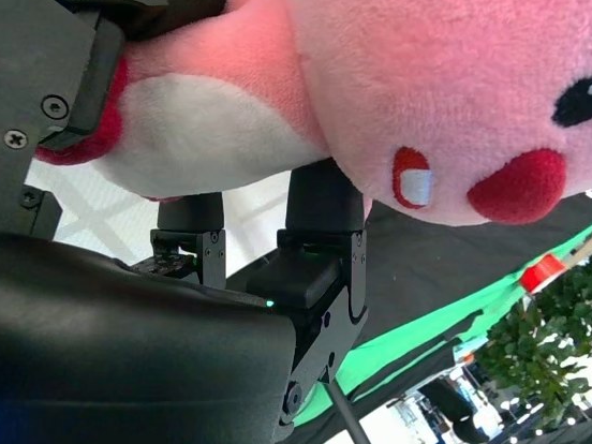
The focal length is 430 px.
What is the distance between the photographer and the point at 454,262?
84.4cm

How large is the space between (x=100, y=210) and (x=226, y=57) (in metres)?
0.251

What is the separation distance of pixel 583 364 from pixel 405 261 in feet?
11.163

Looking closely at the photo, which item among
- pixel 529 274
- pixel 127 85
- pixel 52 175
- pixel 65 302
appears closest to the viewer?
pixel 65 302

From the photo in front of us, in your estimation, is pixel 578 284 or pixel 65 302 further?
pixel 578 284

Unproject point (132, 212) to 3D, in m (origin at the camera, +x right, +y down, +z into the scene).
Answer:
(-0.121, -0.007, 0.317)

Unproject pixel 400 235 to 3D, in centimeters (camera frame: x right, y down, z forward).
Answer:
(21.6, 2.7, 87.0)

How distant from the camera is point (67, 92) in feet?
0.214

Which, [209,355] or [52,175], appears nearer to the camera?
[209,355]

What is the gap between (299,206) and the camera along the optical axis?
131 millimetres

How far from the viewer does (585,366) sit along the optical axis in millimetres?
3273

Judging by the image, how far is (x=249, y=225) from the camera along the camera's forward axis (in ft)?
1.351

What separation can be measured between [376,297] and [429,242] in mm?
169

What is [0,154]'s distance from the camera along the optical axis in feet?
0.195

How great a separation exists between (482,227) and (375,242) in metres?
0.232

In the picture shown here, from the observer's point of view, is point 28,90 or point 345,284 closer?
point 28,90

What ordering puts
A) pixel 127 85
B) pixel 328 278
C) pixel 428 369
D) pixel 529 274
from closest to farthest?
pixel 127 85 < pixel 328 278 < pixel 529 274 < pixel 428 369

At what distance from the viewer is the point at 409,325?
78.7 centimetres

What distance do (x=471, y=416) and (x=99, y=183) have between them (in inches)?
125.56

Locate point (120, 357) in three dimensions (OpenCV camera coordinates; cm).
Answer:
(-2.4, 1.9, 5.9)

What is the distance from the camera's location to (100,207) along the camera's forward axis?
0.974ft

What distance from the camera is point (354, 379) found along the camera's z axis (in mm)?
863

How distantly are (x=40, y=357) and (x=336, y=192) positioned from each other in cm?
9.1
